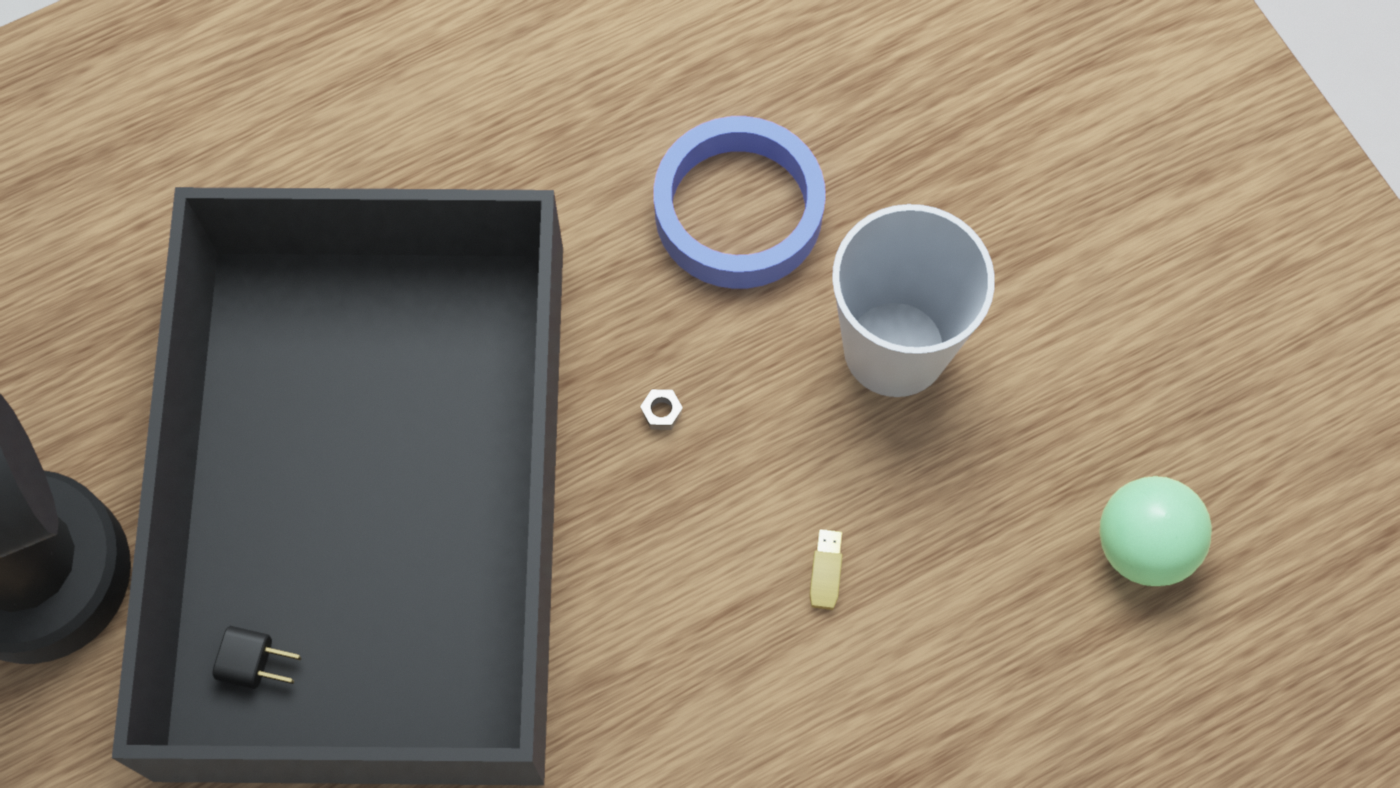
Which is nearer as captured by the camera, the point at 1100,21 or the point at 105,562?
the point at 105,562

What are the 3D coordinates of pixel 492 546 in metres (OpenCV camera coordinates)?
(-0.110, 0.081, 1.033)

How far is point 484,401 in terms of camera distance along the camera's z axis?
1061mm

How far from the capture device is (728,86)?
3.707ft

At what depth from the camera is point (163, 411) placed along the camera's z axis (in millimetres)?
984

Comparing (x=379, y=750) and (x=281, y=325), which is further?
(x=281, y=325)

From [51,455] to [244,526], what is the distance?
116mm

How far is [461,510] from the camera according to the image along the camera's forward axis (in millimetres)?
1040

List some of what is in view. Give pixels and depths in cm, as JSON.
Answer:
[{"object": "plug", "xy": [826, 570], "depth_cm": 102.4}, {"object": "charger", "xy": [246, 658], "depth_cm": 99.6}]

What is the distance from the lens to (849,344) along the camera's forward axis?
1017mm

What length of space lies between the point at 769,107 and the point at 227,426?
35.6 cm

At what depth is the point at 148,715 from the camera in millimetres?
962

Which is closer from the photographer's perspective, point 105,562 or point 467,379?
point 105,562

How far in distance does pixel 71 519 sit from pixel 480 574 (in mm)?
212

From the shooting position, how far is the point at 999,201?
1.10 m

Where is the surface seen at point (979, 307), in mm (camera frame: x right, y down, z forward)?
(142, -44, 989)

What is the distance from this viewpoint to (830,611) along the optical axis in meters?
1.02

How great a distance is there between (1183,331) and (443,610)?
0.43 metres
